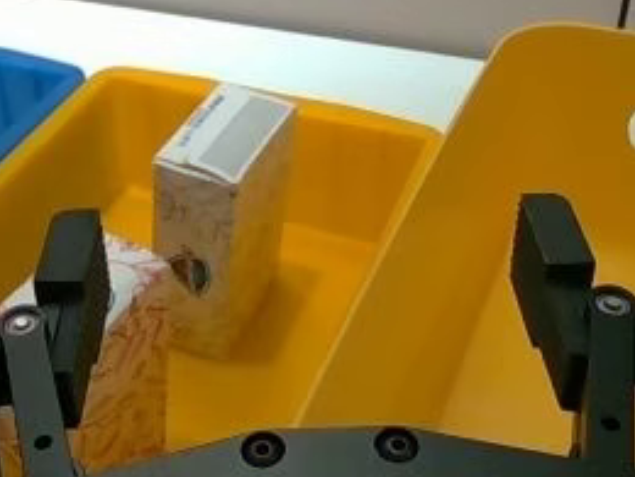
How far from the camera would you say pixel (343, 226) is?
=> ~47.6 cm
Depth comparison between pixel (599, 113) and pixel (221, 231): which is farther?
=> pixel (599, 113)
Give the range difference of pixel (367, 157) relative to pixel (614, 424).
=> ~30.0 cm
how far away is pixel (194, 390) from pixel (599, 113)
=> ~21.7 cm
